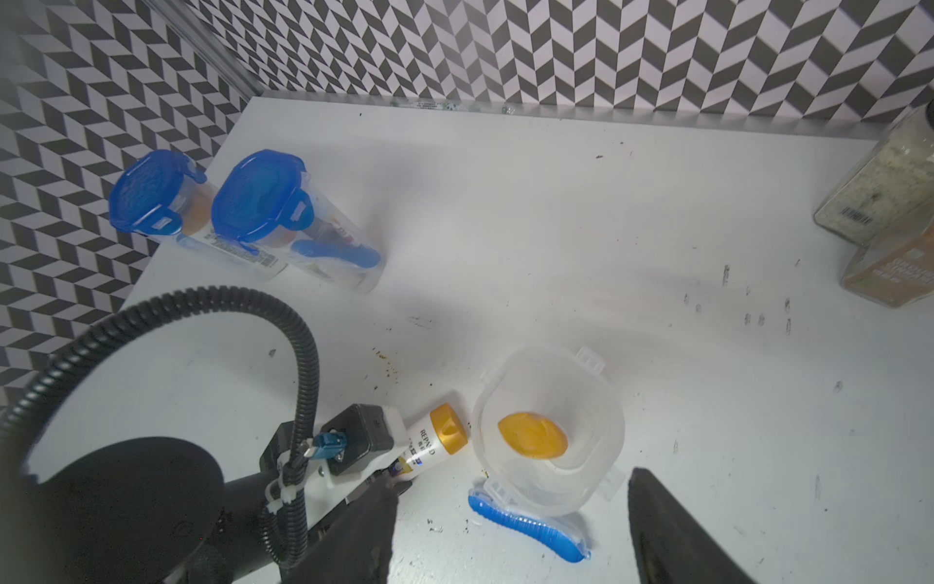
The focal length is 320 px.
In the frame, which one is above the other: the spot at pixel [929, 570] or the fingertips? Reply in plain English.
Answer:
In the frame, the fingertips are above the spot at pixel [929, 570].
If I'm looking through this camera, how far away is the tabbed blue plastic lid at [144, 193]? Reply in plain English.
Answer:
Close to 12 in.
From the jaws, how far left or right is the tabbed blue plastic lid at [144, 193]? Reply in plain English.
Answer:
That's 13 in to the left.
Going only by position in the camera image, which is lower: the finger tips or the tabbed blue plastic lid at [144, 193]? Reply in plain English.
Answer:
The finger tips are lower in the camera image.
